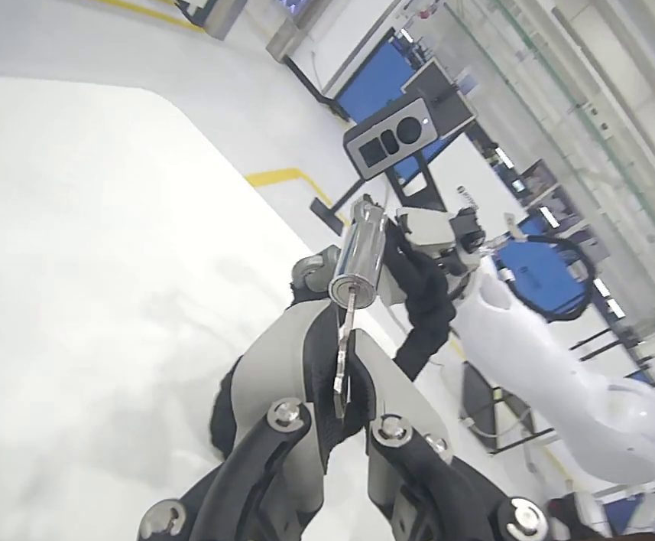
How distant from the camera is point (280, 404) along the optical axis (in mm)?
91

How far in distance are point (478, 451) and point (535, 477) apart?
0.849 m

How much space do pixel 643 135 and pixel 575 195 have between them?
0.936 metres

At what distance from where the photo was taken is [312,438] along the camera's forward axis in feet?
0.285

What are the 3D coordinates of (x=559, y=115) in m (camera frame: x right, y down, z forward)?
(2.827, -1.889, 4.571)

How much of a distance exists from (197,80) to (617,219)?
493.4 centimetres

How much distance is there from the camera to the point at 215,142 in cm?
239.7

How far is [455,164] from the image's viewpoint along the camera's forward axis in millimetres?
4155

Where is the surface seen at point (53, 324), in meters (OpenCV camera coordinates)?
(-0.212, 0.040, 0.279)

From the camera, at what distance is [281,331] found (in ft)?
0.367

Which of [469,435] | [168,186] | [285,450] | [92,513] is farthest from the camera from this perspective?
[469,435]

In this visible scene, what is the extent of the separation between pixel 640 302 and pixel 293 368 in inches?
231.88

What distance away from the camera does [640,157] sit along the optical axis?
4.316 meters

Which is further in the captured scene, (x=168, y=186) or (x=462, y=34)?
(x=462, y=34)

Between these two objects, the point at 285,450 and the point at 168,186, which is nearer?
the point at 285,450

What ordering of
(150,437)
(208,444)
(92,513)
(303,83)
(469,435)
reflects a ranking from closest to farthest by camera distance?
(92,513)
(150,437)
(208,444)
(469,435)
(303,83)

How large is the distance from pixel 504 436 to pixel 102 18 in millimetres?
4046

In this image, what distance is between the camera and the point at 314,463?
0.290ft

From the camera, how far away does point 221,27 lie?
3446mm

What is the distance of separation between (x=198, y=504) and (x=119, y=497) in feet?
0.722

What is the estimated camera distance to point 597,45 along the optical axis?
420.5cm

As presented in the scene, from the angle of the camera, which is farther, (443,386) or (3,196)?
(443,386)

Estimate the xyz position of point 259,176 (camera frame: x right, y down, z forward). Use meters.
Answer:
(-0.445, -0.610, 2.530)
